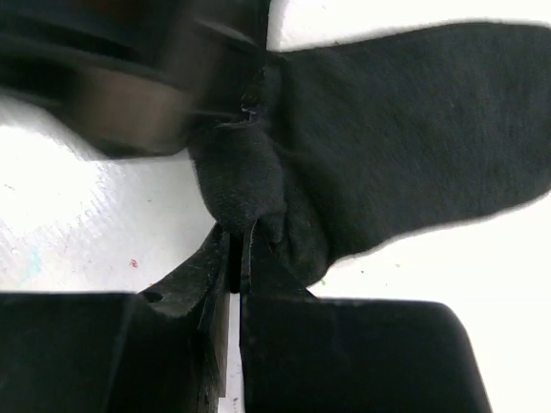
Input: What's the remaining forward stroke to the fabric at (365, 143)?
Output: Around 37 mm forward.
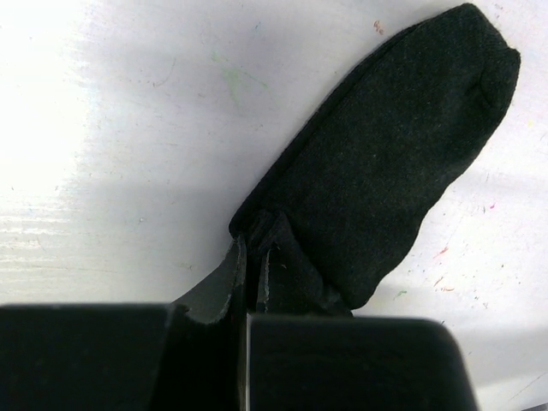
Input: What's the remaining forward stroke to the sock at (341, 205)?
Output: Around 24 mm forward.
